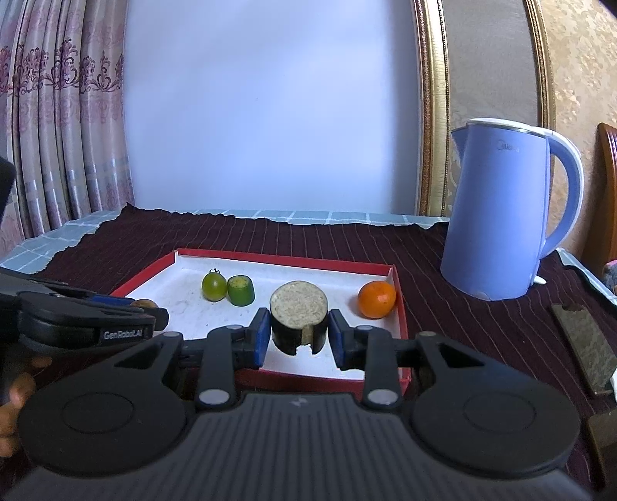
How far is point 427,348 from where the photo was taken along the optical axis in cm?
7.6

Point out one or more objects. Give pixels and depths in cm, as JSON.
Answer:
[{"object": "green tomato", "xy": [214, 286], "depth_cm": 33.0}, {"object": "red-rimmed white tray", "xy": [401, 308], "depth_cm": 26.7}, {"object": "orange", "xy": [377, 298], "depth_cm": 28.6}, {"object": "blue electric kettle", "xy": [508, 223], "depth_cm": 28.2}]

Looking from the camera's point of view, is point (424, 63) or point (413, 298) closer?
point (413, 298)

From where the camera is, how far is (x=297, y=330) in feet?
0.420

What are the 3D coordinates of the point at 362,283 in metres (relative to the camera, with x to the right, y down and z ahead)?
(0.079, 0.047, 0.356)

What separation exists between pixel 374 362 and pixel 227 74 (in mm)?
1041

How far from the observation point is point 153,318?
0.155 metres

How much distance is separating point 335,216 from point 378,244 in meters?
0.195

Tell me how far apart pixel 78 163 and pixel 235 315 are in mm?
1053

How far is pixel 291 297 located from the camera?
14.1 cm

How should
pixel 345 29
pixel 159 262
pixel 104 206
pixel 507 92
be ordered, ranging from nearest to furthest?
pixel 159 262
pixel 507 92
pixel 345 29
pixel 104 206

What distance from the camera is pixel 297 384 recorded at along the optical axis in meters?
0.198

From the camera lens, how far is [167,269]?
0.384 meters

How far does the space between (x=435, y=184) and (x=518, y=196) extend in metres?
0.439

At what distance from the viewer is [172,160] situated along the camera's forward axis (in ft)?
3.449

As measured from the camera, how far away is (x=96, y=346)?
10.8cm

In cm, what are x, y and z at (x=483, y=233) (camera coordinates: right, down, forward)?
(22.9, -1.5, 30.5)

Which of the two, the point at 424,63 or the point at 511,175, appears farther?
the point at 424,63
